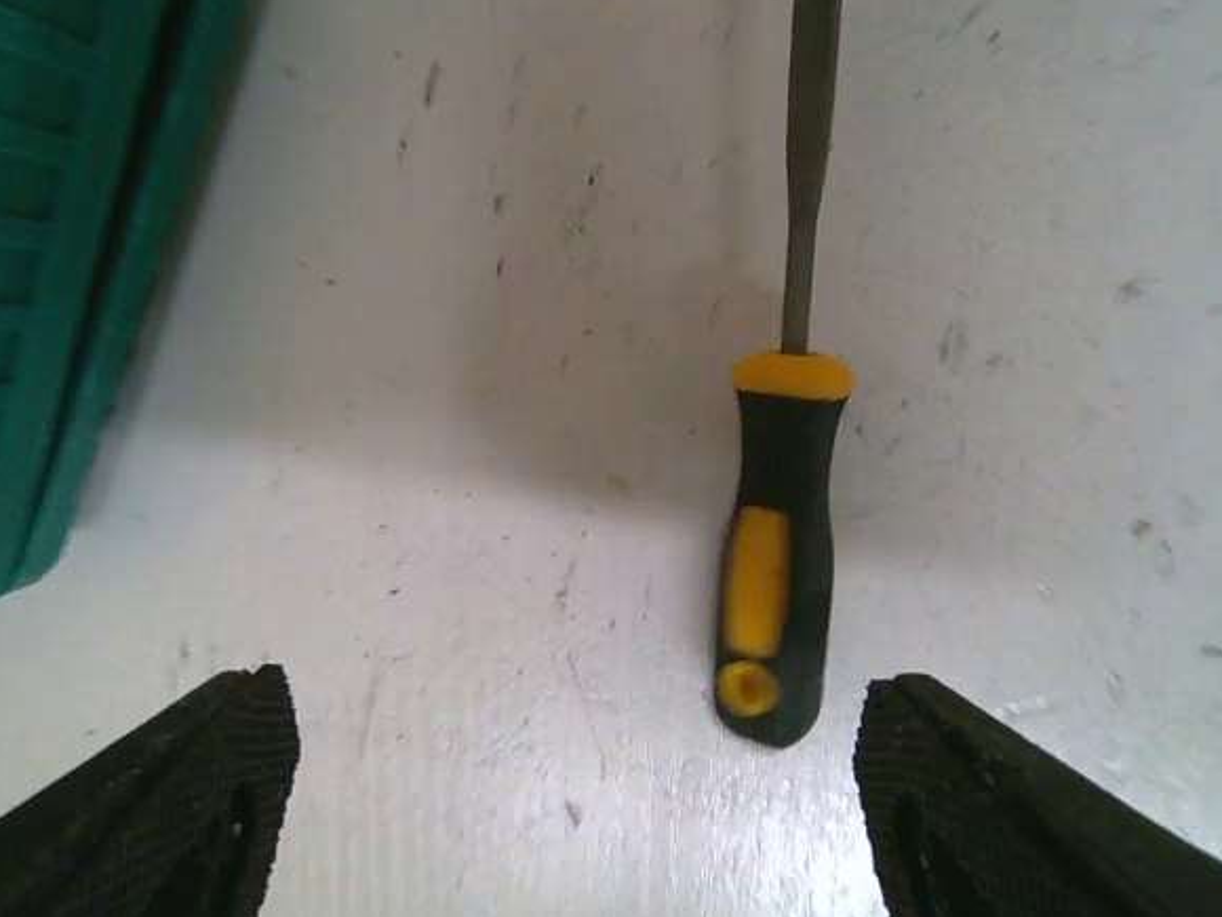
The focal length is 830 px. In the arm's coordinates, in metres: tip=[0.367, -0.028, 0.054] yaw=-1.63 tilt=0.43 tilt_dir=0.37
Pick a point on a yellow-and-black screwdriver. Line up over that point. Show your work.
Yellow-and-black screwdriver: pixel (776, 549)
Where the gripper would land: (638, 610)
Offset right in the image ≈ 0.023 m
Offset up in the image ≈ 0.013 m
Image right, in the arm's axes = (cos(yaw), sin(yaw)) = (cos(-1.63), sin(-1.63)) = (-0.059, -0.998)
Image up, in the arm's axes = (-sin(yaw), cos(yaw)) = (0.998, -0.059)
Move = offset right × image right + offset up × image up = 0.023 × (-0.059, -0.998) + 0.013 × (0.998, -0.059) = (0.012, -0.024) m
New position = tip + move = (0.367, -0.028) + (0.012, -0.024) = (0.379, -0.052) m
Distance to move = √(0.012² + (-0.024)²) = 0.027 m
Already lined up (within 0.02 m)? 0.027 ≥ 0.02, so no
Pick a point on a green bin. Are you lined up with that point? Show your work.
Green bin: pixel (20, 256)
Where the gripper would land: (638, 610)
Offset right in the image ≈ -0.088 m
Offset up in the image ≈ 0.059 m
Image right, in the arm's axes = (cos(yaw), sin(yaw)) = (cos(-1.63), sin(-1.63)) = (-0.059, -0.998)
Image up, in the arm's axes = (-sin(yaw), cos(yaw)) = (0.998, -0.059)
Move = offset right × image right + offset up × image up = -0.088 × (-0.059, -0.998) + 0.059 × (0.998, -0.059) = (0.064, 0.084) m
New position = tip + move = (0.367, -0.028) + (0.064, 0.084) = (0.431, 0.056) m
Distance to move = √(0.064² + 0.084²) = 0.106 m
Lined up (within 0.02 m)? 0.106 ≥ 0.02, so no
